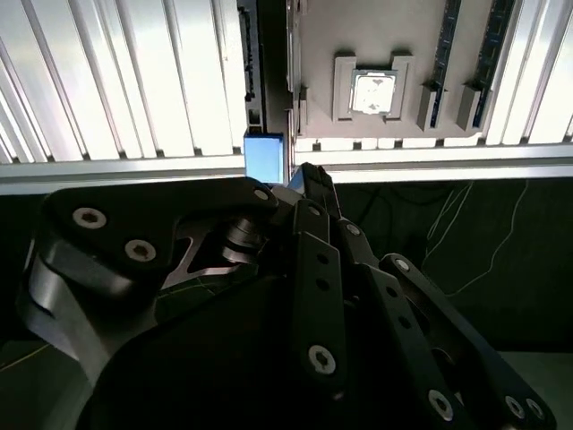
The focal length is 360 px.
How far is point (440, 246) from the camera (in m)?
1.461
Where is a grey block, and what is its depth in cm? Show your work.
Pixel: (345, 64)
Endpoints: (342, 120), (345, 56)
Span in the image = sqrt((345 - 342)^2 + (120 - 56)^2) = 64 px
Physical span: about 5.4 cm
Distance = focal length * physical span / span in the image = 360 * 5.4 / 64 = 30.4 cm
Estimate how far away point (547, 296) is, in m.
1.608
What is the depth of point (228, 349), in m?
0.068
